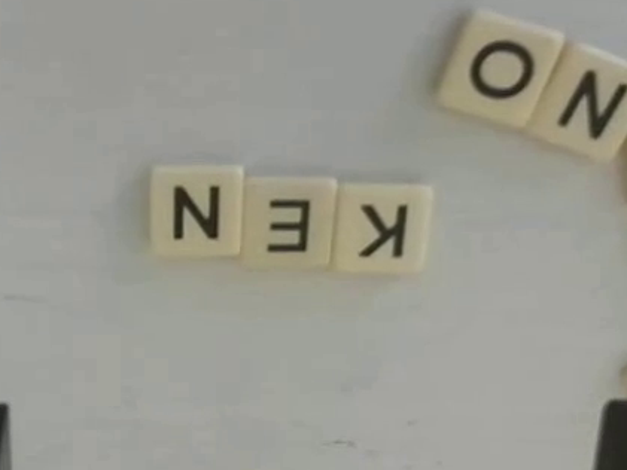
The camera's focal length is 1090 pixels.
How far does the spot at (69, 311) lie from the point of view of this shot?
The spot at (69, 311) lies at roughly 0.231 meters from the camera.

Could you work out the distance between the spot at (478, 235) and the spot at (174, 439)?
The distance separating the spot at (478, 235) and the spot at (174, 439) is roughly 0.080 meters.

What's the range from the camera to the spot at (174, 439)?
The spot at (174, 439) appears at a camera distance of 0.245 meters.

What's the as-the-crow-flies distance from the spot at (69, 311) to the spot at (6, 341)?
The distance separating the spot at (69, 311) and the spot at (6, 341) is roughly 0.016 meters.

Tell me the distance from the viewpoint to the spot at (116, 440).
From the lens, the spot at (116, 440) is about 0.244 meters away.

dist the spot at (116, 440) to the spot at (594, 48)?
The real-world distance between the spot at (116, 440) and the spot at (594, 48) is approximately 0.128 meters.

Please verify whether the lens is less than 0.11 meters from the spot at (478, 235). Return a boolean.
False

